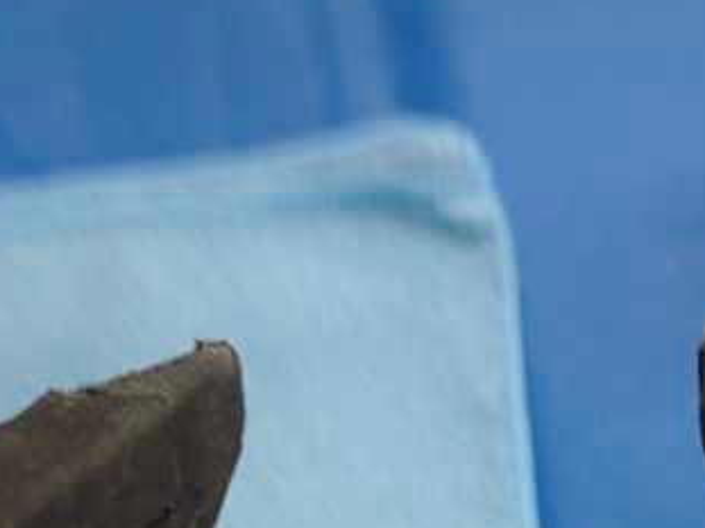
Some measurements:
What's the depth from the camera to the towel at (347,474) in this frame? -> 31.3cm
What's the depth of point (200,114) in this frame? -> 36.0cm
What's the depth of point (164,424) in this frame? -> 13.6cm
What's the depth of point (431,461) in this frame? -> 31.4cm
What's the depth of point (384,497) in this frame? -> 31.0cm
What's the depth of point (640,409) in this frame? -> 31.9cm
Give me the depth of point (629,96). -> 35.2cm
